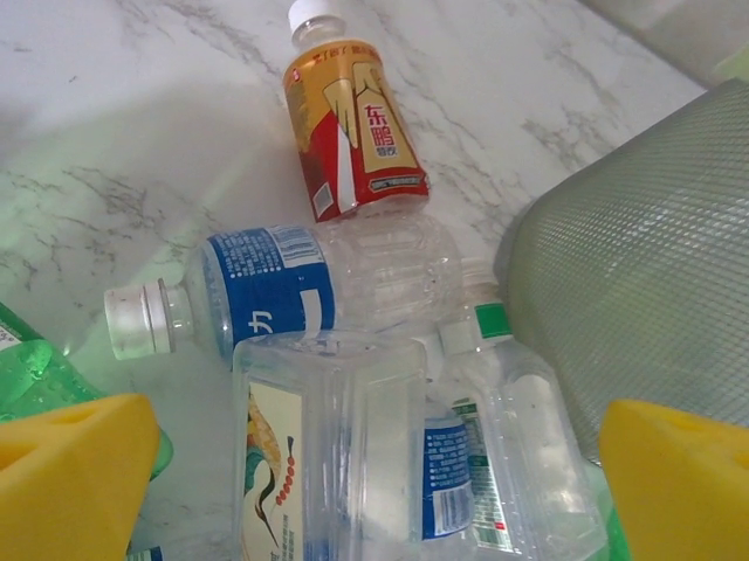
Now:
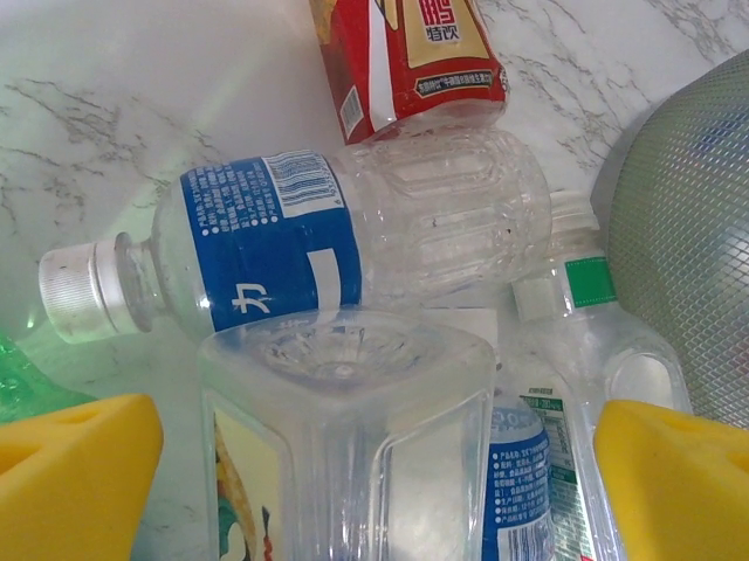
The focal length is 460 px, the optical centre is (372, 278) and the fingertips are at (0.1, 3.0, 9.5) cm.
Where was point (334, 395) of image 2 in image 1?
[337, 357]
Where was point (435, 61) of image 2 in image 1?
[382, 168]
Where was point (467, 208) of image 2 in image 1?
[405, 265]
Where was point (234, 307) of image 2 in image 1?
[249, 328]
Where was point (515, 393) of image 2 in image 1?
[443, 406]
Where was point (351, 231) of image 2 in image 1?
[329, 278]
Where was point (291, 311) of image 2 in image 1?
[287, 330]
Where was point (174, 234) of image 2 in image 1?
[204, 278]
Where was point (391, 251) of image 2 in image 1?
[355, 293]
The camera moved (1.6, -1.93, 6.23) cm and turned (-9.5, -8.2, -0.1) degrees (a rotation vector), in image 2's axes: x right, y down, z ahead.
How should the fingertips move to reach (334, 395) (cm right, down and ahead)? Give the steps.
In image 1: (337, 357)
Lens distortion: small
With the camera's turn undone = (337, 357) rotated by (9.5, 8.2, 0.1) degrees = (403, 280)
Shift in y = 280 - 395 = -115 px
Pixels from centre = 280 - 278 = 2 px
Depth = (focal length * move down - pixels from centre * move ahead) / shift = (460 * (-1.93) - 2 * 6.23) / (-115) = (-887.8 - 12.46) / (-115) = -900.26 / (-115) = 7.8 cm
Right of the camera = (x - centre x) * depth / focal length = (334 - 372) * 7.8 / 460 = -0.6 cm
Down from the camera = (y - centre y) * depth / focal length = (395 - 278) * 7.8 / 460 = 2.0 cm
From the fingertips = (right, down, depth) - fingertips = (-0.6, 2.0, 7.8) - (0.1, 3.0, 9.5) = (-0.7, -1.0, -1.7) cm
Is that point where the fingertips would close? maybe
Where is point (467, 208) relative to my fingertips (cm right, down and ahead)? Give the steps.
In image 1: (405, 265)
Lens distortion: small
With the camera's turn undone = (405, 265) rotated by (9.5, 8.2, 0.1) degrees = (474, 186)
Shift in y = 186 - 208 = -22 px
Pixels from centre = 186 - 278 = -92 px
Depth = (focal length * move down - pixels from centre * move ahead) / shift = (460 * (-1.93) - (-92) * 6.23) / (-22) = (-887.8 - (-573.16)) / (-22) = -314.64 / (-22) = 14.3 cm
Right of the camera = (x - centre x) * depth / focal length = (467 - 372) * 14.3 / 460 = 3.0 cm
Down from the camera = (y - centre y) * depth / focal length = (208 - 278) * 14.3 / 460 = -2.2 cm
From the fingertips = (right, down, depth) - fingertips = (3.0, -2.2, 14.3) - (0.1, 3.0, 9.5) = (2.9, -5.2, 4.8) cm
Is that point where the fingertips would close? no
